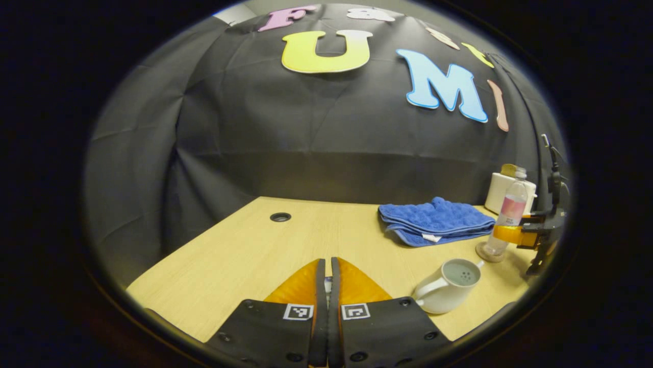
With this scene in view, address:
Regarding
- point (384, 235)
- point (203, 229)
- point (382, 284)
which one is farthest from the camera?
point (203, 229)

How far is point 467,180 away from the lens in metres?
0.44

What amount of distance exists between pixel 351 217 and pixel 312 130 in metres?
0.32

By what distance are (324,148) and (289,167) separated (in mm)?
134

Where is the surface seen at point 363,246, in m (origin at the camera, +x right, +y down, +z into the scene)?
(0.077, 0.142, 0.321)

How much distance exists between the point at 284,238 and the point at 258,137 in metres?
0.37

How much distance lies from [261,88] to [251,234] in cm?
51.0

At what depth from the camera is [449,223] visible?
0.33m

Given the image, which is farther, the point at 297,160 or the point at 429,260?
the point at 297,160

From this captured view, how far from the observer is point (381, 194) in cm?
51.9

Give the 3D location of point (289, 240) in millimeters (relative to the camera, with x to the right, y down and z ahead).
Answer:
(-85, 132, 339)

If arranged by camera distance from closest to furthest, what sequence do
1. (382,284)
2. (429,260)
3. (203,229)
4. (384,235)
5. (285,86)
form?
1. (382,284)
2. (429,260)
3. (384,235)
4. (285,86)
5. (203,229)

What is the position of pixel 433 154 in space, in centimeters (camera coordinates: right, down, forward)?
(35.4, -12.7, 45.1)

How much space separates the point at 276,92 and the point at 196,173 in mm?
468

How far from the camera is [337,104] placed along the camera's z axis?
1.451 feet

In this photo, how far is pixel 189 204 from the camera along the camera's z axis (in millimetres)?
529

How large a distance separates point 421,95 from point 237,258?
28.26 inches

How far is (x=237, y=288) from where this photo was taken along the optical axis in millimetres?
177

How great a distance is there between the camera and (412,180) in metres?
0.49

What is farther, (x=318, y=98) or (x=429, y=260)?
(x=318, y=98)

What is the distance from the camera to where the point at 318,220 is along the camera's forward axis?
1.457 ft

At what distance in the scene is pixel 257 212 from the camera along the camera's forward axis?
0.47 m

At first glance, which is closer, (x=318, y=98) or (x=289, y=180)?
(x=318, y=98)
